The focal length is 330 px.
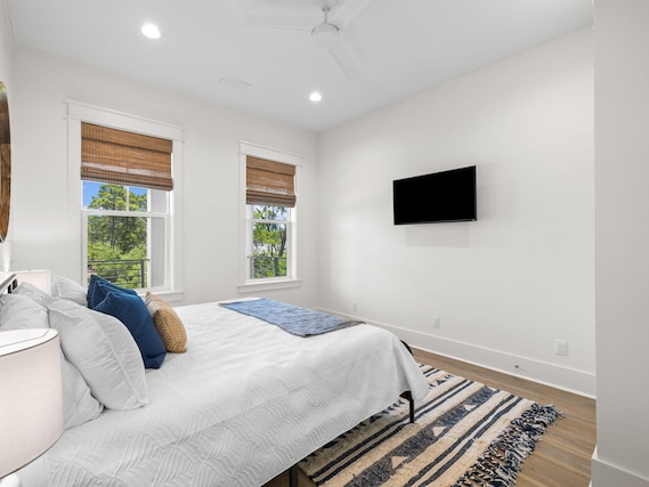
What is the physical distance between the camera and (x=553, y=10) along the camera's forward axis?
2.46 m

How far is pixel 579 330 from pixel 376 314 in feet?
6.67

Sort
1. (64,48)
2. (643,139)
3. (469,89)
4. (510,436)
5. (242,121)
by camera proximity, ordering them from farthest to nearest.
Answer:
(242,121), (469,89), (64,48), (510,436), (643,139)

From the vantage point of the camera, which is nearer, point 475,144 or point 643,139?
point 643,139

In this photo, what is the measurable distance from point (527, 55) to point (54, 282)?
4.19 m

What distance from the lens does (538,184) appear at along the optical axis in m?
2.92

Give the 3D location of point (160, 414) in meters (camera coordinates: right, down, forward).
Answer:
(-0.61, 0.63, 1.17)

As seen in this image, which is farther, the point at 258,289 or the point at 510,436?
the point at 258,289

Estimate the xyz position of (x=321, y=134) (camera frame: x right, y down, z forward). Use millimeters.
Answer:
(-63, -1676, 4980)

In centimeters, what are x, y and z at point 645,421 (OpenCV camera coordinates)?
(140, 78, 149)

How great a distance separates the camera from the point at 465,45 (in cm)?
284

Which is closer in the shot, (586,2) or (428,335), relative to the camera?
(586,2)

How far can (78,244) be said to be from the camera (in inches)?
115

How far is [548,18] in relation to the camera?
2.55 m

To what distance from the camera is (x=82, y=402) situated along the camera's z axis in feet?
3.60

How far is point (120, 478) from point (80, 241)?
2.64m

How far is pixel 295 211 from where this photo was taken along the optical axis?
189 inches

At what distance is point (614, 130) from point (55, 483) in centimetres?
253

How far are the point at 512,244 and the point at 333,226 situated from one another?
92.6 inches

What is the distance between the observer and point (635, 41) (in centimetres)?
151

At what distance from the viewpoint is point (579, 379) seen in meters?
2.71

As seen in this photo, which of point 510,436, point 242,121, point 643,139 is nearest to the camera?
point 643,139

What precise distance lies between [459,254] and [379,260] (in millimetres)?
1022
